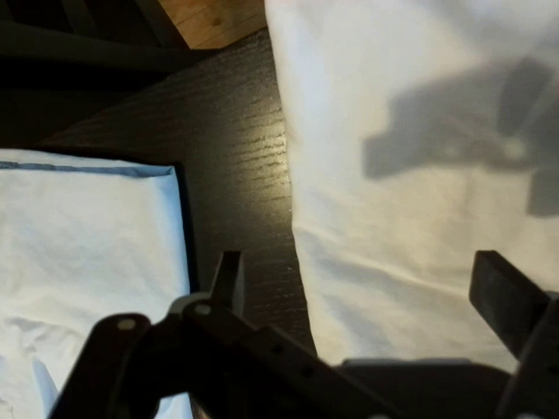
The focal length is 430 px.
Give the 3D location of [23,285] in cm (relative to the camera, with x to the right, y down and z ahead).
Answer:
(-19.4, 5.8, 32.4)

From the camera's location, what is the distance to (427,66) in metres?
0.19

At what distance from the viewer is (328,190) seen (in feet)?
0.75

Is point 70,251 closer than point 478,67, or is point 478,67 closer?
point 478,67

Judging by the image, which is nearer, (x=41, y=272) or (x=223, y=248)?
(x=223, y=248)

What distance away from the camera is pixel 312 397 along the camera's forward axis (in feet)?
0.25

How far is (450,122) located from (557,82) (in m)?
0.04

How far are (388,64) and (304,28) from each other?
41 millimetres

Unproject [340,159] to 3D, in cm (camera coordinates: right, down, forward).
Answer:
(3.1, -2.6, 22.0)

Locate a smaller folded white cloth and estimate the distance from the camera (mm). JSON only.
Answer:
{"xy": [62, 232], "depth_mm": 302}

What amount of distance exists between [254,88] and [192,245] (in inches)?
4.56

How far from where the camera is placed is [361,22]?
0.19 metres

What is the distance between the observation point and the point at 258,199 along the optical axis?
0.26 m

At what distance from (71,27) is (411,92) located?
0.40 metres

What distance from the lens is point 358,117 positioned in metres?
0.21

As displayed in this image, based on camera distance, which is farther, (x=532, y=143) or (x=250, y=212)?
(x=250, y=212)

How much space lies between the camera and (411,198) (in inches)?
8.50

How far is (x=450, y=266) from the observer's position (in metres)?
0.22
